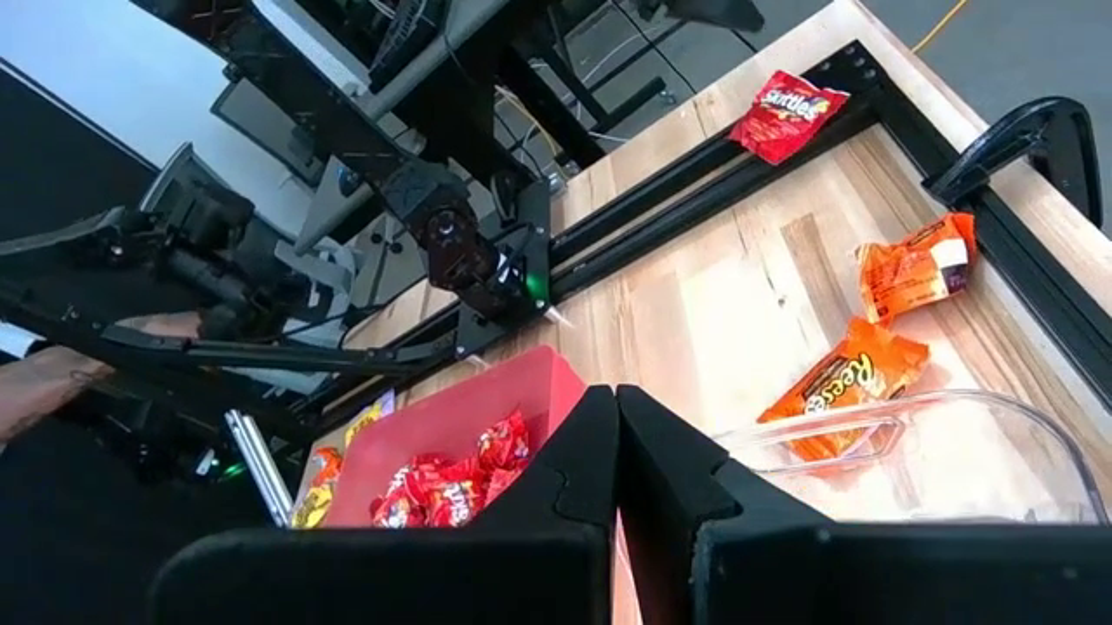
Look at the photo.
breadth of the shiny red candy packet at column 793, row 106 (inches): 2.7
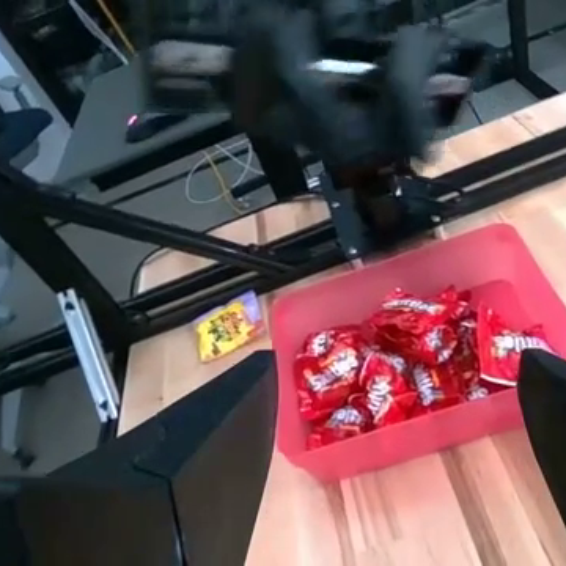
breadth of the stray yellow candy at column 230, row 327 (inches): 3.2
